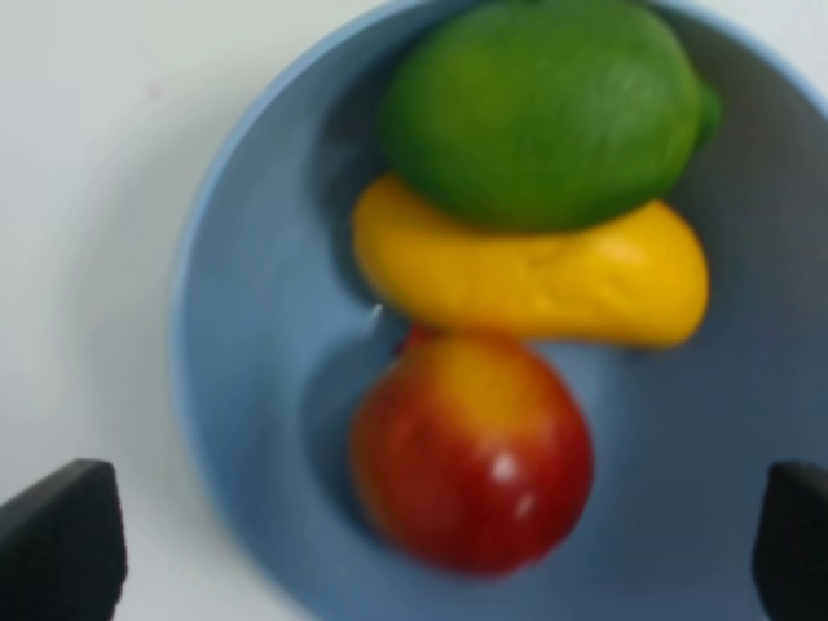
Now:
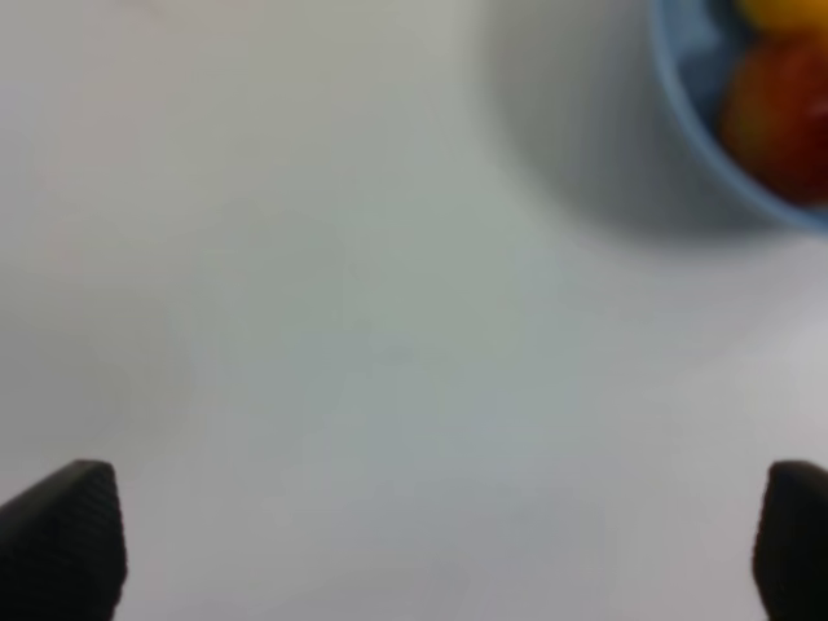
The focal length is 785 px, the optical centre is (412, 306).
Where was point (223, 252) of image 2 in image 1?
out of view
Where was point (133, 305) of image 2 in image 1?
out of view
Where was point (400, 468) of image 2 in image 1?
out of view
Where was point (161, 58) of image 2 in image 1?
out of view
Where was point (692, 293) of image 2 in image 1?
out of view
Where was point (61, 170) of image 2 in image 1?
out of view
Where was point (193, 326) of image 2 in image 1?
out of view
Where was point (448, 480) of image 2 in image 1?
out of view
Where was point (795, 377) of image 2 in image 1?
out of view
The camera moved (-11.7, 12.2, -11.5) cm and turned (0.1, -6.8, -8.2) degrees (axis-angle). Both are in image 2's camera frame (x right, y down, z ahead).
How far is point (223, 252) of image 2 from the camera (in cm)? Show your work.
Same point in image 1: out of view, so can't triangulate
Depth by eye ≈ 35.9 cm
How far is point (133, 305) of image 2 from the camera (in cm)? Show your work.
Same point in image 1: out of view, so can't triangulate
Depth by eye ≈ 36.0 cm
